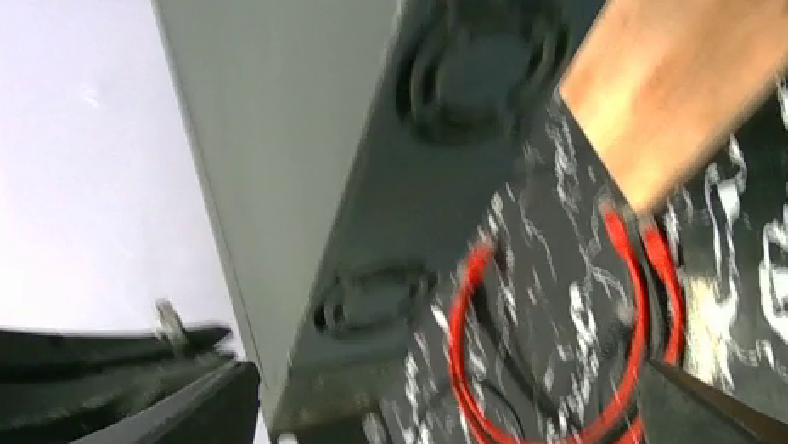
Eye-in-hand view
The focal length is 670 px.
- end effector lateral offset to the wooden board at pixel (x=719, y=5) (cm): 16.0 to the right
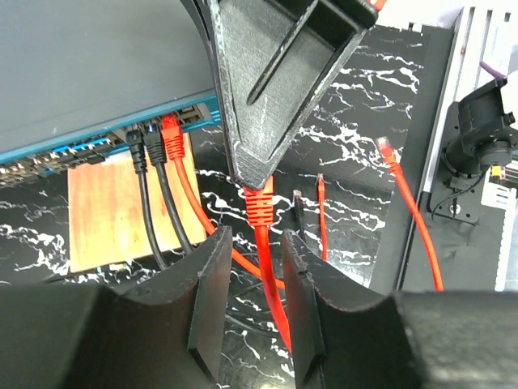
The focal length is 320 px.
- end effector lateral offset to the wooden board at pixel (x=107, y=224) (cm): 25.0 to the left
